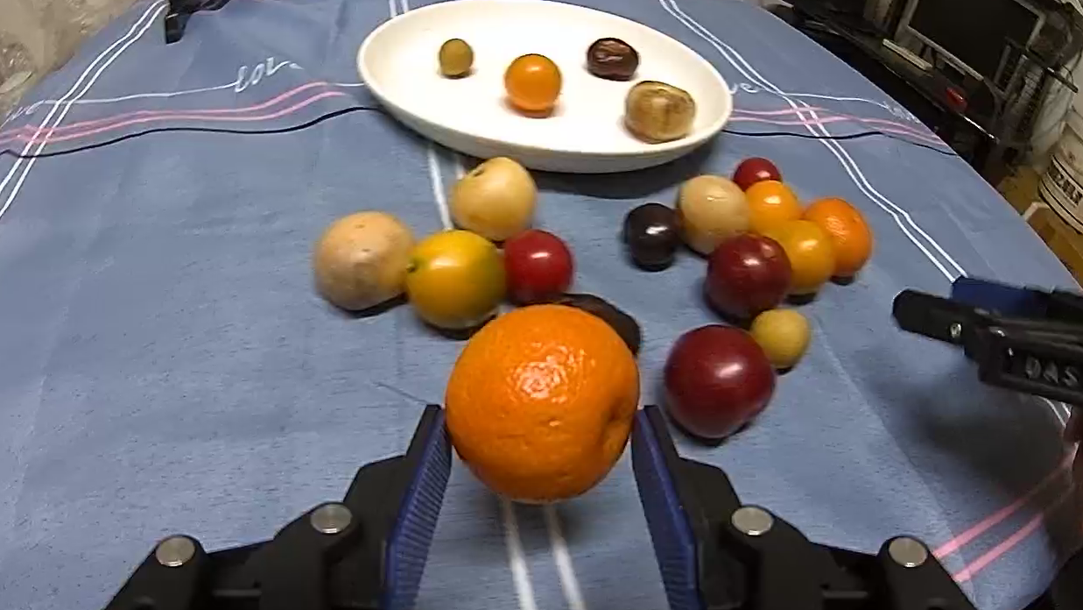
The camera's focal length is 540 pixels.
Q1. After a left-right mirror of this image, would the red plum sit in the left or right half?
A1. left

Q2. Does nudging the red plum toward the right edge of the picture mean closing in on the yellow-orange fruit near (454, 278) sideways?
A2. no

